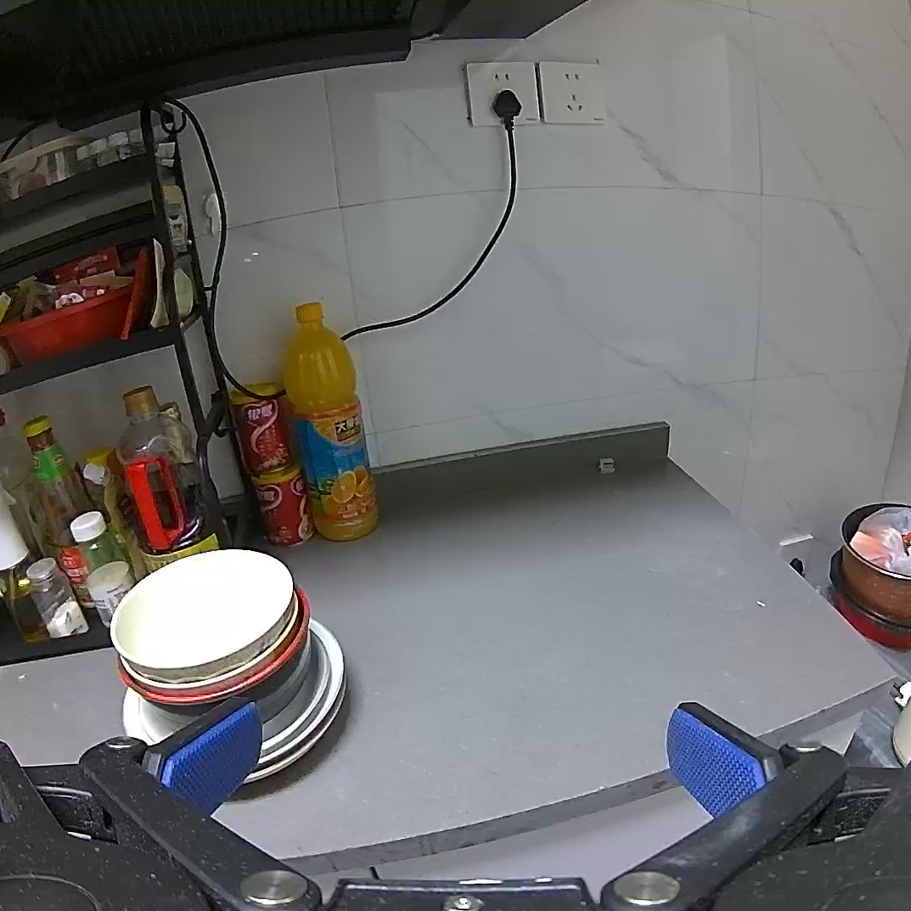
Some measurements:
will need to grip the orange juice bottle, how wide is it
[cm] I'd say 7.8 cm.
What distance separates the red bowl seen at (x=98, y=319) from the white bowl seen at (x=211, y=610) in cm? Estimated: 30.9 cm.
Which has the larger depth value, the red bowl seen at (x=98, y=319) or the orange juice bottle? I think the orange juice bottle.
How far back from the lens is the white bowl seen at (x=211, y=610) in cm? The depth is 48.3 cm.
